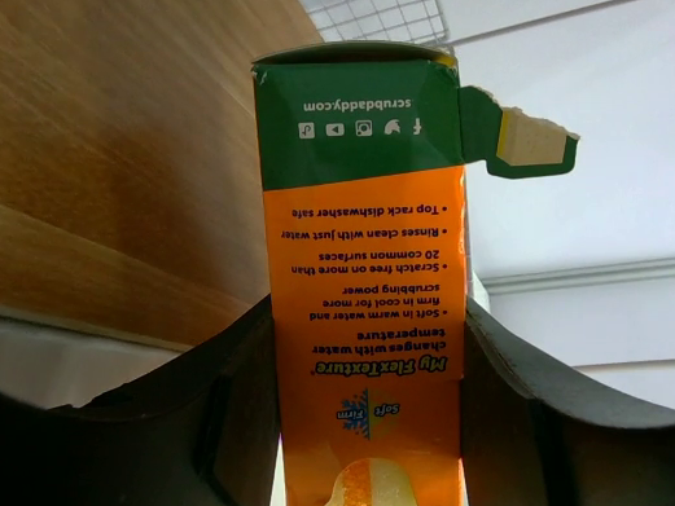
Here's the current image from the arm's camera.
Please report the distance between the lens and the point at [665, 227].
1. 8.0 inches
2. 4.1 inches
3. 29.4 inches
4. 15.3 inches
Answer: 3. 29.4 inches
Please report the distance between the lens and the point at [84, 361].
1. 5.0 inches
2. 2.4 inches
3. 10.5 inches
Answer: 1. 5.0 inches
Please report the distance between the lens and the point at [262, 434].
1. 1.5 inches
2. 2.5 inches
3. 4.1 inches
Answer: 3. 4.1 inches
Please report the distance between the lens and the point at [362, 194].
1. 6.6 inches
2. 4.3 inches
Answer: 2. 4.3 inches
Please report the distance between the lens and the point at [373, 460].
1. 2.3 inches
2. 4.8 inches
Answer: 2. 4.8 inches
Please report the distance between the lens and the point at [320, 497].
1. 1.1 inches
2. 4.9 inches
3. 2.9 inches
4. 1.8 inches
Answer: 2. 4.9 inches
